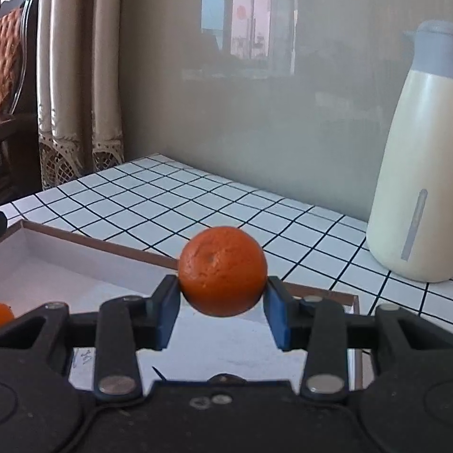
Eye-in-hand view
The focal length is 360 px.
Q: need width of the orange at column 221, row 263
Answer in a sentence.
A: For the orange at column 221, row 263, the width is 0.036 meters.
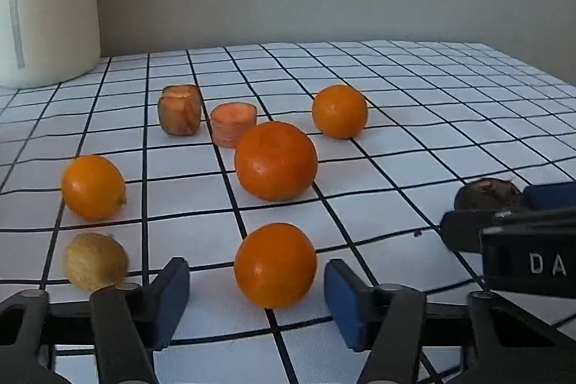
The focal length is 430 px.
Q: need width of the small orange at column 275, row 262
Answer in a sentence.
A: For the small orange at column 275, row 262, the width is 0.031 meters.
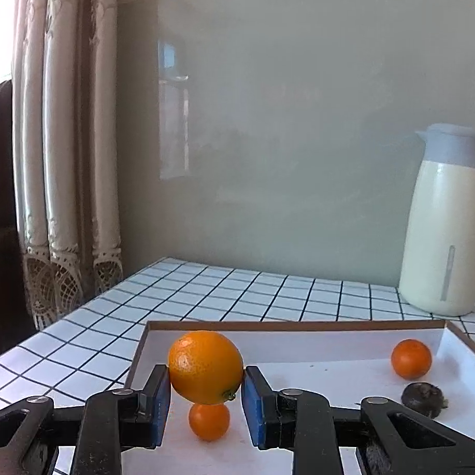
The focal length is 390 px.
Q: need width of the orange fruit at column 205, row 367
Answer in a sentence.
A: For the orange fruit at column 205, row 367, the width is 0.029 meters.
